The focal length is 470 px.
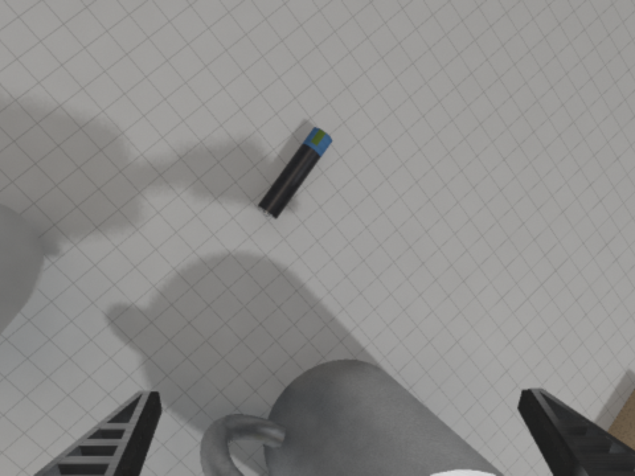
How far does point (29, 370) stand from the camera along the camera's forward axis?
7.60 inches

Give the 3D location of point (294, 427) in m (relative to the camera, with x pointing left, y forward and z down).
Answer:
(0.010, 0.194, 0.078)

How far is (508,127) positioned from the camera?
0.804 ft

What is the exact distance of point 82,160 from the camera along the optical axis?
19.2cm

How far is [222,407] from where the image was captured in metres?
0.22

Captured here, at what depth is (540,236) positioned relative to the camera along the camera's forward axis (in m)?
0.26

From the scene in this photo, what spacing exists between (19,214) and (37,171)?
0.062ft

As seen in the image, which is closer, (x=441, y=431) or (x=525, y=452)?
(x=441, y=431)

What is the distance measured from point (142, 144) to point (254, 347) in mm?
103

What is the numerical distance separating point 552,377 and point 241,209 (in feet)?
0.65

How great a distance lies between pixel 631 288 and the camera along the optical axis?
0.908ft

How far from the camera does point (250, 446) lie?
22.2cm

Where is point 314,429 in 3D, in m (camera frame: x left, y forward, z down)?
(0.001, 0.182, 0.074)

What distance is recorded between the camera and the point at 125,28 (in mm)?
192

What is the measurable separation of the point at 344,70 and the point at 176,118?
0.261 feet

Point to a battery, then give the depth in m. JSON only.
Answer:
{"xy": [295, 172], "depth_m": 0.206}
